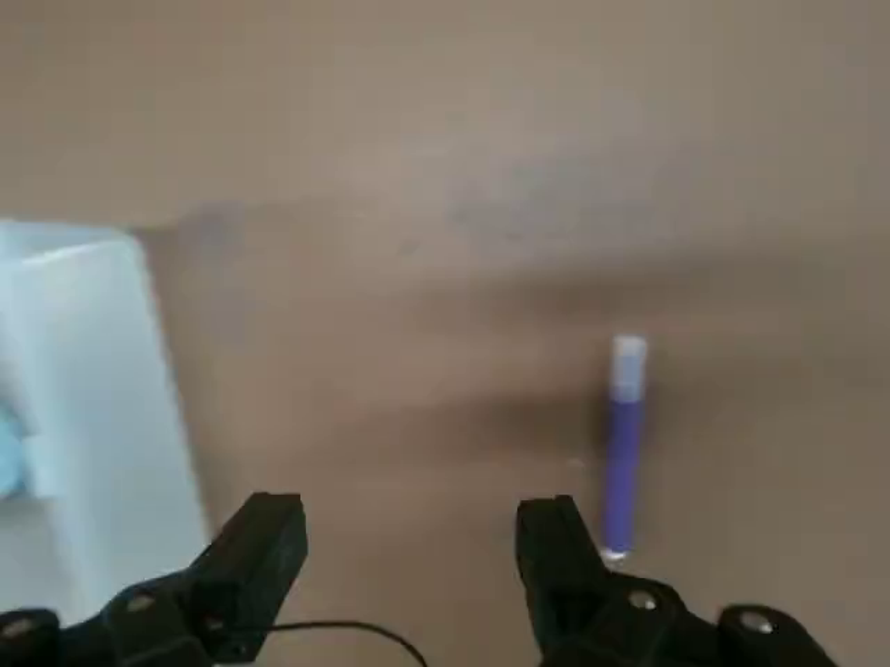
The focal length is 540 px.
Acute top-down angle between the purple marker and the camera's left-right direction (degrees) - 89 degrees
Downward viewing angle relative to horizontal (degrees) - 75 degrees
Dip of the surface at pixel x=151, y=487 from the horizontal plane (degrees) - 0 degrees
